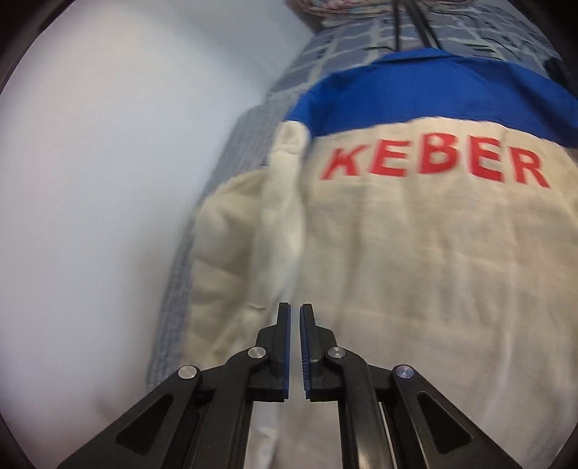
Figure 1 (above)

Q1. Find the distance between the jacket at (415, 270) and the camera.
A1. about 162 mm

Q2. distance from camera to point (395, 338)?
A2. about 155 mm

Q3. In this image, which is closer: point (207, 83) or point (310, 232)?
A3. point (310, 232)

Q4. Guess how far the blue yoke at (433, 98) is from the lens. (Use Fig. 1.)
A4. about 210 mm

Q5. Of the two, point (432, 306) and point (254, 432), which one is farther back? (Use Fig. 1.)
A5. point (254, 432)

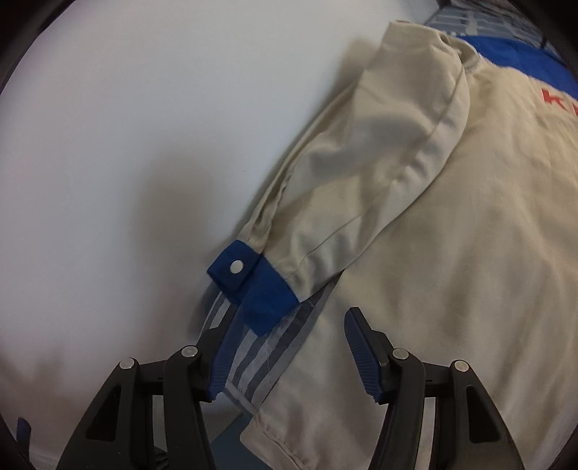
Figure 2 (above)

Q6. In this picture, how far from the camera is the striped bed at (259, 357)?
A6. about 164 mm

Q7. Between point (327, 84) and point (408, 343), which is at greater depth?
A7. point (327, 84)

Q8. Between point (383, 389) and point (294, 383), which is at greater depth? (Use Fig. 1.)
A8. point (294, 383)

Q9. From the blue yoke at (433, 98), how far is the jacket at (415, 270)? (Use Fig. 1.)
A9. about 260 mm

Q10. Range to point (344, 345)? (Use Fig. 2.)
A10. about 144 mm

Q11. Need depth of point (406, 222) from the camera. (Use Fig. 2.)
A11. about 166 mm

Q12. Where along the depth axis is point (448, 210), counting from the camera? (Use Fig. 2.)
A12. about 146 mm

